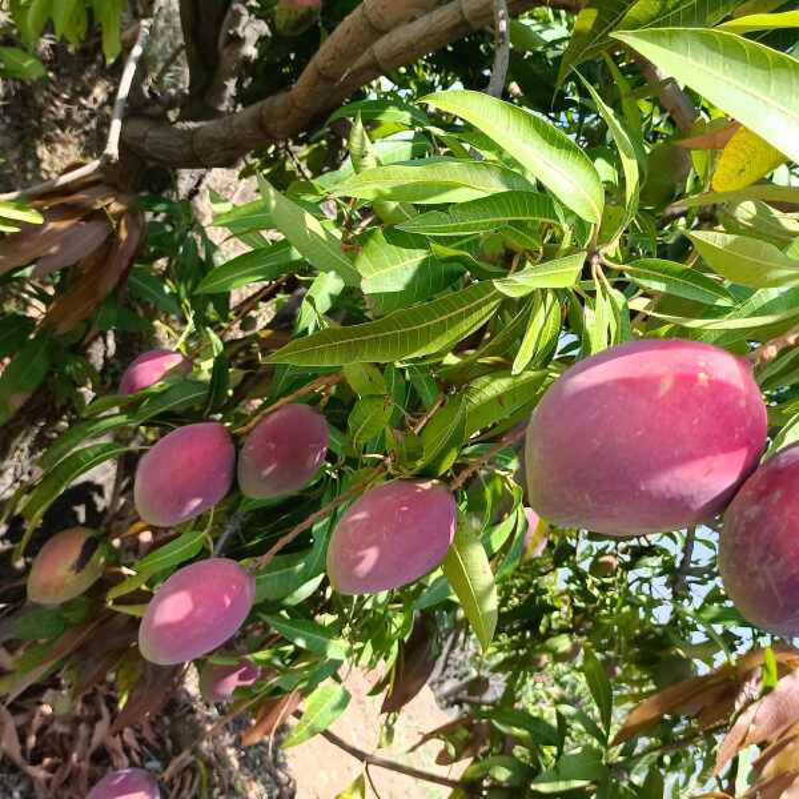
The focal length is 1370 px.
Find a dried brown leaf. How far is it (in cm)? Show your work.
Pixel: (97, 276)
Opposite edges: (55, 330), (143, 217)
Size in the image = √((143 - 55)² + (330 - 217)²) = 143 px
True size ≈ 13.4 cm
Depth = focal length · true size / size in the image = 1370 · 13.4 / 143 = 128.4 cm
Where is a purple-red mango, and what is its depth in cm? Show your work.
Pixel: (643, 438)
Opposite edges: (529, 481), (761, 396)
Size in the image = √((761 - 529)² + (481 - 396)²) = 247 px
True size ≈ 13.0 cm
Depth = focal length · true size / size in the image = 1370 · 13.0 / 247 = 72.1 cm
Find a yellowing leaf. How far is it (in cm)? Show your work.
Pixel: (745, 161)
Opposite edges: (713, 185), (769, 144)
Size in the image = √((769 - 713)² + (185 - 144)²) = 69 px
True size ≈ 4.1 cm
Depth = focal length · true size / size in the image = 1370 · 4.1 / 69 = 81.4 cm
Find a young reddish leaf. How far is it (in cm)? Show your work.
Pixel: (412, 666)
Opposite edges: (393, 711), (429, 619)
Size in the image = √((429 - 393)² + (711 - 619)²) = 99 px
True size ≈ 10.1 cm
Depth = focal length · true size / size in the image = 1370 · 10.1 / 99 = 139.8 cm
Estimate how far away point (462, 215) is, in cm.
77.3
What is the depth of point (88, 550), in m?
1.27
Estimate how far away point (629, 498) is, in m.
0.72
